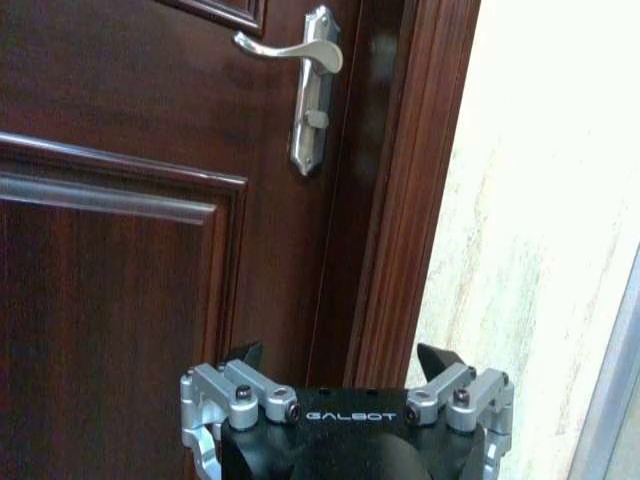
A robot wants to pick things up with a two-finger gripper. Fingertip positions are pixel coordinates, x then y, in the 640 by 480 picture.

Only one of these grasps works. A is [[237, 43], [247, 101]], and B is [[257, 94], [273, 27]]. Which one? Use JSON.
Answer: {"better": "B", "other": "off_balance"}

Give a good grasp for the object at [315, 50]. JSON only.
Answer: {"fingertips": [[288, 38], [290, 78]]}

